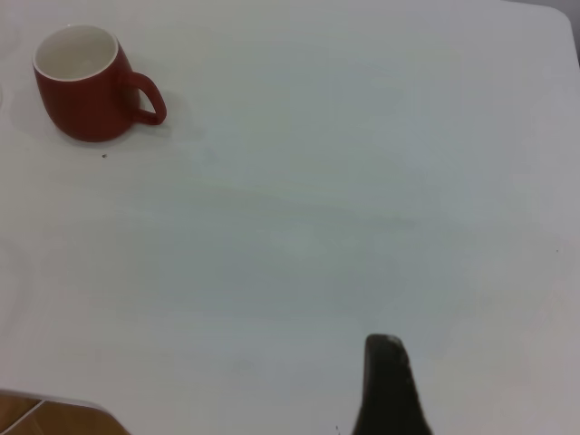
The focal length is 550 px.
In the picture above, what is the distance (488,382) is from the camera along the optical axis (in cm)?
46.3

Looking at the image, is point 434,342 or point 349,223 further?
point 349,223

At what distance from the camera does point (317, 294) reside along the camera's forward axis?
501 mm

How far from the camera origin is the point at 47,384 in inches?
18.02

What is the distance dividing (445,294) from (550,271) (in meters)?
0.104

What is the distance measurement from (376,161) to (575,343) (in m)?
0.249

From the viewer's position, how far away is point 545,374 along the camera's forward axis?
468 mm

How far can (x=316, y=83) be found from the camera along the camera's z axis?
2.086 ft

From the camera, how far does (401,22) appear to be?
27.20 inches

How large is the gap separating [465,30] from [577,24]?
0.173 metres

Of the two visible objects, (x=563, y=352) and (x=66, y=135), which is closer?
(x=563, y=352)

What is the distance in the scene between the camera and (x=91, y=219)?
0.539 meters

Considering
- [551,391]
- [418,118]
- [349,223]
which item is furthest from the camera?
[418,118]

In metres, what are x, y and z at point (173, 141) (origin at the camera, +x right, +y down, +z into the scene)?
(-0.119, -0.086, 0.590)

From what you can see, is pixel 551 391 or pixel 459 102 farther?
pixel 459 102

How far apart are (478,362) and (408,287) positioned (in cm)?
8.6

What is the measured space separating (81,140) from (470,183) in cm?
40.9

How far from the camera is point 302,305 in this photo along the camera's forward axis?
49.5cm

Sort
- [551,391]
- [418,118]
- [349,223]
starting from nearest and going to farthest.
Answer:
[551,391], [349,223], [418,118]

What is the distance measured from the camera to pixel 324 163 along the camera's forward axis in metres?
0.578

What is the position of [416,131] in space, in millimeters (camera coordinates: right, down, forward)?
(143, -98, 601)

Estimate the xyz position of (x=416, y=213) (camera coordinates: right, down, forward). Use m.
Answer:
(0.130, -0.009, 0.547)

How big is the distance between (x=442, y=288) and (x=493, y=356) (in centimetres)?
7.1
